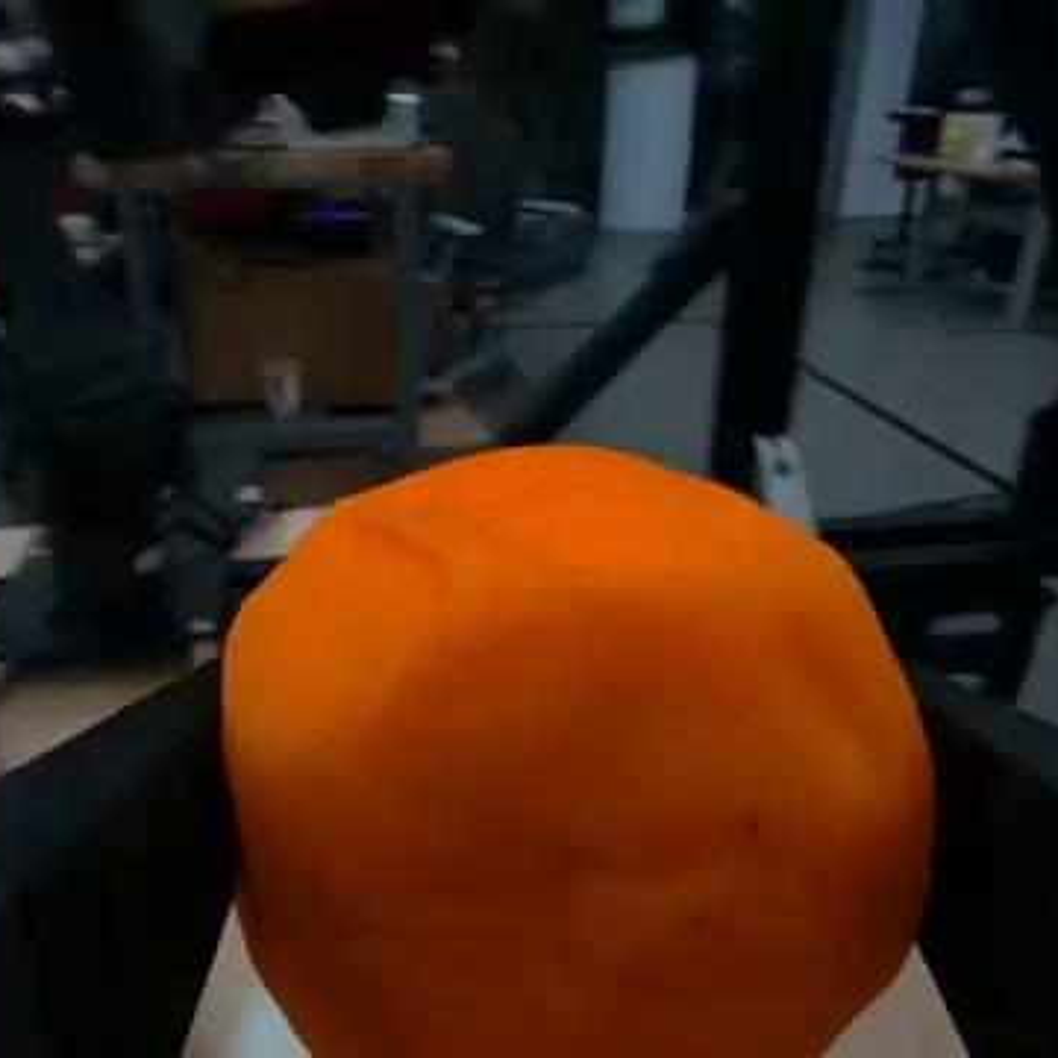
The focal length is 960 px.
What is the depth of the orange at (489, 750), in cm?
8.8
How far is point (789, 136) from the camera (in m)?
0.471
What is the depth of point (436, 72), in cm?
23.8
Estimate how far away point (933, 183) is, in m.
4.111
